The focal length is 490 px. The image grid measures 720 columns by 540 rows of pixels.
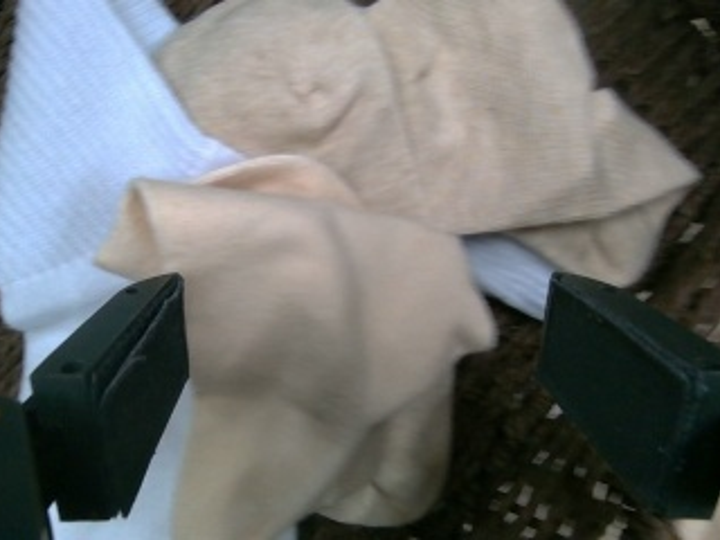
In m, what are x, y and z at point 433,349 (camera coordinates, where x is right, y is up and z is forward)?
(0.017, -0.019, 0.116)

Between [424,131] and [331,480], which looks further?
[424,131]

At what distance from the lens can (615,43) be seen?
19.1cm

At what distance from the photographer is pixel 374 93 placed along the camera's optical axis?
0.14 metres

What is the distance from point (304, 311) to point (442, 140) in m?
0.08

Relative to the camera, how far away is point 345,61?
0.14m

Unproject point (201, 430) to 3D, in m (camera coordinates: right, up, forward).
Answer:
(-0.039, -0.040, 0.118)

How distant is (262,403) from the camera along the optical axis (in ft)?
0.38

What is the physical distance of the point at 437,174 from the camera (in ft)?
0.51

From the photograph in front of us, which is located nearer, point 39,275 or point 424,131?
point 39,275

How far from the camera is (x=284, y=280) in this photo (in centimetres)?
10.9

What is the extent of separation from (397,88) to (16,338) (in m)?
0.14

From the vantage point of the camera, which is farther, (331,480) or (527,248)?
(527,248)

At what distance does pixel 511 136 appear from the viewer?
154mm

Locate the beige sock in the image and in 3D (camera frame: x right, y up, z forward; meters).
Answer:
[325,327], at (-0.008, -0.013, 0.110)

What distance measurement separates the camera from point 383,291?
0.397 feet

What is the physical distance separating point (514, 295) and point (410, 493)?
0.233 ft

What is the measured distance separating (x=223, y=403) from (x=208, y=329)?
0.069ft
